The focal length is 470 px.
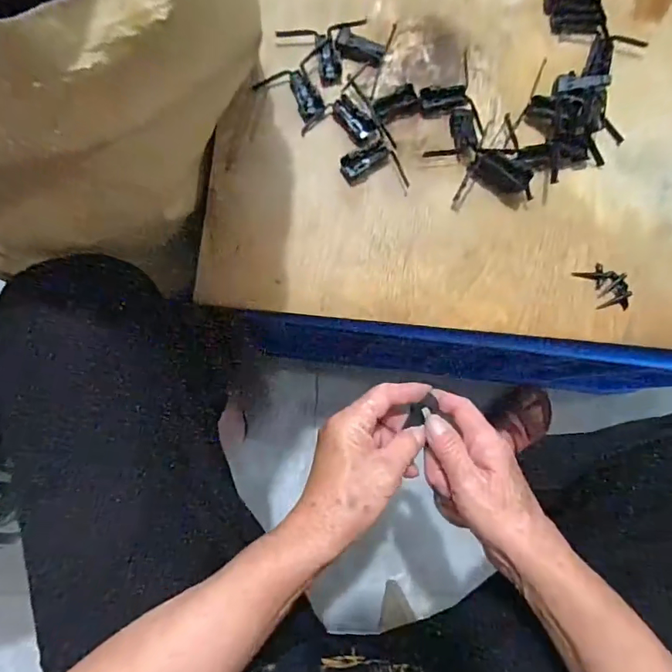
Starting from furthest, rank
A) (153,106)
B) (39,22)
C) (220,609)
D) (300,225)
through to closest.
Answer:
1. (300,225)
2. (153,106)
3. (220,609)
4. (39,22)

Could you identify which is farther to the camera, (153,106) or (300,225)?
(300,225)

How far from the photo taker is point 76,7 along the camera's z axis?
0.481 feet

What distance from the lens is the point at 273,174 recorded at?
1.397 ft

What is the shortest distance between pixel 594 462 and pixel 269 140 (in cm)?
41.8

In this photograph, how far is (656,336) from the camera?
42.6cm

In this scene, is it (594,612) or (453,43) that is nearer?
(594,612)

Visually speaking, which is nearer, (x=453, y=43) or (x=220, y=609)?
(x=220, y=609)

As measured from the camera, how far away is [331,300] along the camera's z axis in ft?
1.355

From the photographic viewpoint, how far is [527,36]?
0.462m

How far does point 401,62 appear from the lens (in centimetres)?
45.0

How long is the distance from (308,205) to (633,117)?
330mm

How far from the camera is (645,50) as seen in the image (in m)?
0.462

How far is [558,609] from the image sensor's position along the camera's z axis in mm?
288

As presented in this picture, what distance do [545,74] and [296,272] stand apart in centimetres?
31.2

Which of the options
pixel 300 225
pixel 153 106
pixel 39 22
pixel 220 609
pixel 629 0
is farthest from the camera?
pixel 629 0

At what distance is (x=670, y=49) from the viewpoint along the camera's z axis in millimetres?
471

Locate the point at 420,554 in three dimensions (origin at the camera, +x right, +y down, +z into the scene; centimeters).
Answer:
(12.1, 31.3, 67.1)

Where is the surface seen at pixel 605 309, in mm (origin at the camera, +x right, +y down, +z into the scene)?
(247, -24, 429)

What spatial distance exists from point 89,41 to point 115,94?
19.3cm

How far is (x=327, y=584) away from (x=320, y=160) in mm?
557

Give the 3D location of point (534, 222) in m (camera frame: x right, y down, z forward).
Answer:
(0.185, -0.107, 0.437)

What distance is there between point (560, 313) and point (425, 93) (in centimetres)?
23.9
